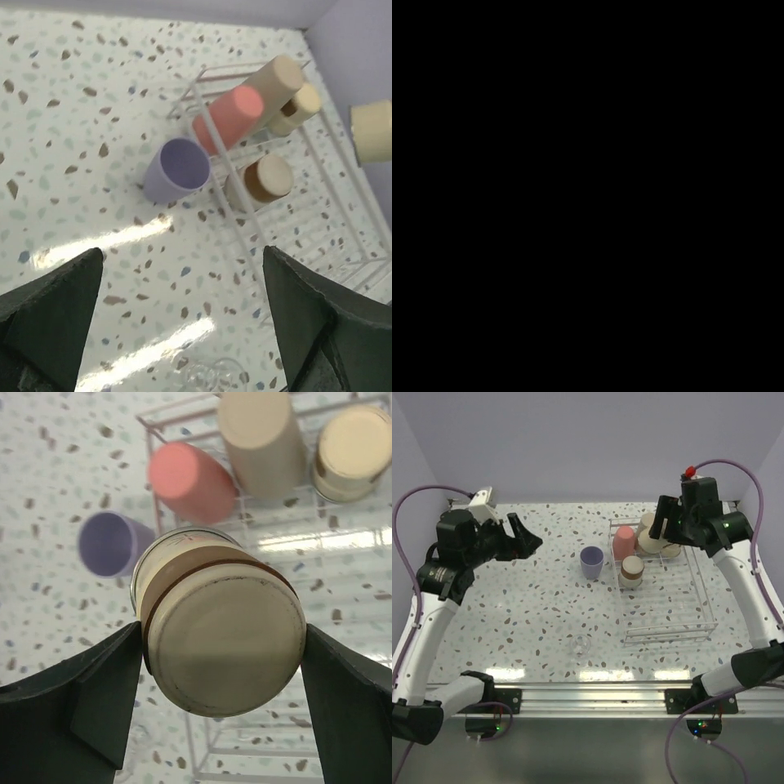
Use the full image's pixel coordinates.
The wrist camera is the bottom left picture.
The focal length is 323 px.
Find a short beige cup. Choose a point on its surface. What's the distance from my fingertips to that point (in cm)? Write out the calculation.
Where the fingertips would meet: at (221, 631), depth ≈ 14.9 cm
Short beige cup: at (356, 444), depth ≈ 27.5 cm
Forward = object depth - fingertip depth = 27.5 - 14.9 = 12.6 cm
Right of the fingertips ≈ 11.6 cm
Down from the fingertips ≈ -14.6 cm
Distance = √(forward² + right² + down²) = √(12.6² + 11.6² + (-14.6)²) = 22.5 cm
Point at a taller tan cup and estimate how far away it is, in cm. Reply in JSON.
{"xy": [257, 434], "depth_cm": 25.3}
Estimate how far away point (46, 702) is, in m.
0.07
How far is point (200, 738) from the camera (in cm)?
47.0
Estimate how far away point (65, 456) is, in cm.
49.3
